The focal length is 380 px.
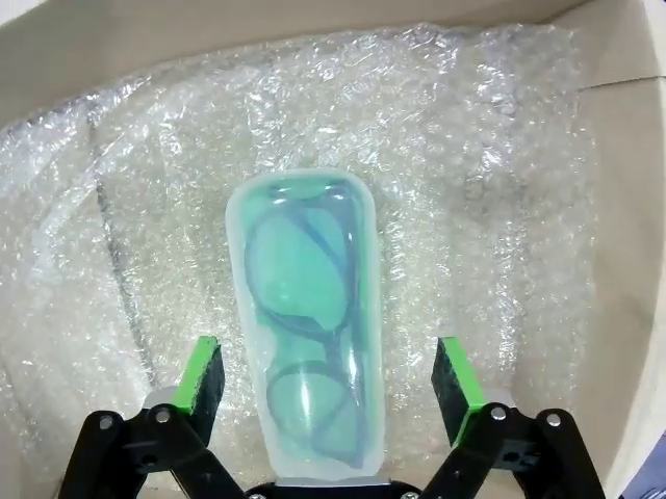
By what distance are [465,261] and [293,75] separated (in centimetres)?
12.1

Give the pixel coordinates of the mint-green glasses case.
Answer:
(307,344)

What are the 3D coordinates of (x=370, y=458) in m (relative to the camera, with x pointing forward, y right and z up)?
(0.176, 0.019, -0.105)

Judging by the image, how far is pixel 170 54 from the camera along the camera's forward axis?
5.13 inches

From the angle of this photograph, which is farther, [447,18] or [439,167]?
[439,167]

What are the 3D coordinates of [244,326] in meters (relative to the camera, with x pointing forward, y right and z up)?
(0.167, -0.041, -0.032)

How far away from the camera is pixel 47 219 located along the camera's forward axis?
6.28 inches

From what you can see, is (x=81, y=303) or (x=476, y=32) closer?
(x=476, y=32)

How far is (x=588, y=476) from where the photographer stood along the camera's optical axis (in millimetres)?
63

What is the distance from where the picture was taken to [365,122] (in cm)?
16.3

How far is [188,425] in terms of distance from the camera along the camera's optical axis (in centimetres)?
9.0

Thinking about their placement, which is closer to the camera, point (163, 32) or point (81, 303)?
point (163, 32)

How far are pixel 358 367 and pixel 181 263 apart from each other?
9.7 cm

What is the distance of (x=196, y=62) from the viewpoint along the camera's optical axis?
143 mm

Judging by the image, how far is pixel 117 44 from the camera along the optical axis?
0.106 meters

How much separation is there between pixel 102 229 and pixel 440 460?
0.235 meters

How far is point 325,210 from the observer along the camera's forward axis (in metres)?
0.152

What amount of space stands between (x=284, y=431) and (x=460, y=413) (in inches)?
4.29
